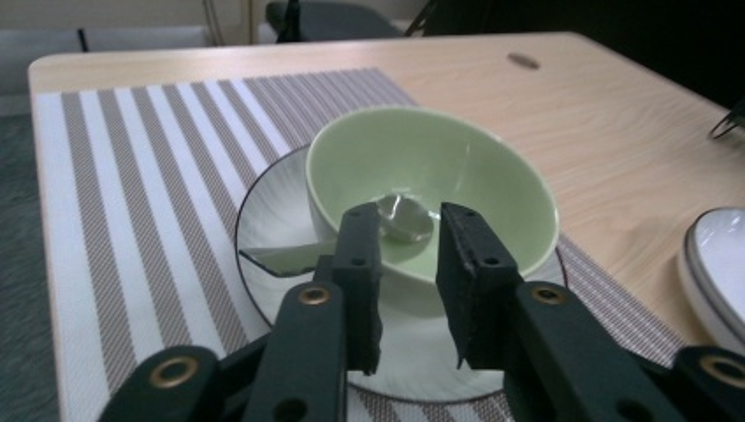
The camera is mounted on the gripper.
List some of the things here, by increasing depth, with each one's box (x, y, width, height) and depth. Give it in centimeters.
white plate: [235, 149, 329, 254], 17.3 cm
metal spoon: [239, 193, 195, 85], 22.9 cm
light green bowl: [306, 107, 253, 176], 23.3 cm
striped placemat: [33, 69, 649, 353], 23.7 cm
white plate: [678, 207, 67, 146], 27.2 cm
gray chair: [265, 0, 139, 42], 108.0 cm

